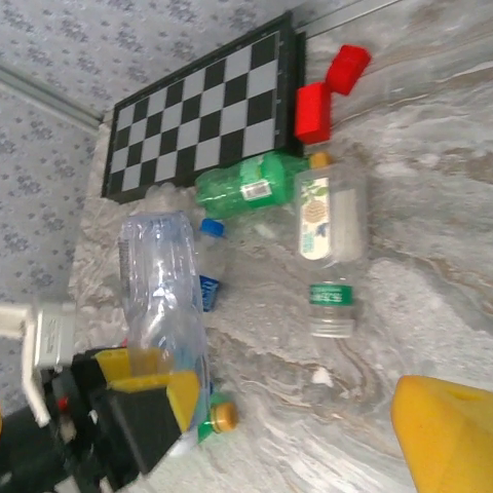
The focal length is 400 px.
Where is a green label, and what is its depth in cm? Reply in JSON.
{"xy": [332, 295], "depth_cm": 37.1}
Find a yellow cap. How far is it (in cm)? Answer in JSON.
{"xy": [223, 413], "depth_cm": 43.9}
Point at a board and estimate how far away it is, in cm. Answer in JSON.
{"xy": [221, 112], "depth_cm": 52.9}
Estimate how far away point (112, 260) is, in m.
0.694
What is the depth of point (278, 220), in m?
0.479
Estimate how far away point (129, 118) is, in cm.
68.1
